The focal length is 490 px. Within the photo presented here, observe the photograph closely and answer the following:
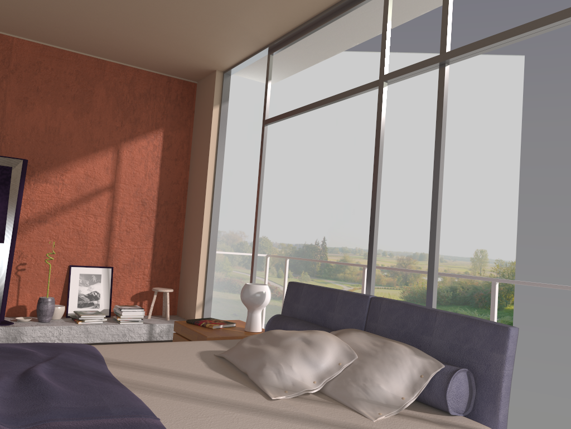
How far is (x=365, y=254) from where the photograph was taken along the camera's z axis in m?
22.0

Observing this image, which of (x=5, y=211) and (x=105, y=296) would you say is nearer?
(x=5, y=211)

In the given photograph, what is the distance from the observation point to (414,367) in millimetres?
2080

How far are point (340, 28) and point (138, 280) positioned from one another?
3.55 metres

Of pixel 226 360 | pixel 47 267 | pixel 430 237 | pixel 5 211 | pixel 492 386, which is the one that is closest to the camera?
pixel 492 386

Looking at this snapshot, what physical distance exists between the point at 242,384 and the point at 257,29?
11.1 ft

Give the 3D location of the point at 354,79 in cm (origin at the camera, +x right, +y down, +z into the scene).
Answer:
(316, -620, 2266)

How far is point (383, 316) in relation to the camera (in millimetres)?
2587

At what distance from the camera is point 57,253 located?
530 centimetres

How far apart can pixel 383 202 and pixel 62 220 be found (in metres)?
18.1

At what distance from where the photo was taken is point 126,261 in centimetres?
569

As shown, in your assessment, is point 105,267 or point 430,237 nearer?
point 430,237

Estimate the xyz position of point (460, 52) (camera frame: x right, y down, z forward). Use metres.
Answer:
(1.02, -0.94, 2.87)

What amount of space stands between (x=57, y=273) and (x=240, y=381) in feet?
12.4

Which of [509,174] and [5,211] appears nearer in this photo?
[5,211]

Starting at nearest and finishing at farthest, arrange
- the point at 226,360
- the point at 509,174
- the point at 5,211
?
1. the point at 226,360
2. the point at 5,211
3. the point at 509,174

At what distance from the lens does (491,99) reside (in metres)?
21.8

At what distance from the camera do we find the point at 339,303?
2.91m

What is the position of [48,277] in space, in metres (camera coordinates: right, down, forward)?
(-2.52, 0.67, 5.25)

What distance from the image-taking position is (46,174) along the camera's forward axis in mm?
5255

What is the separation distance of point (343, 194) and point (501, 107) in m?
7.88

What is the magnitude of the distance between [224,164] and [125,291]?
1776cm

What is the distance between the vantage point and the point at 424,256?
854 inches
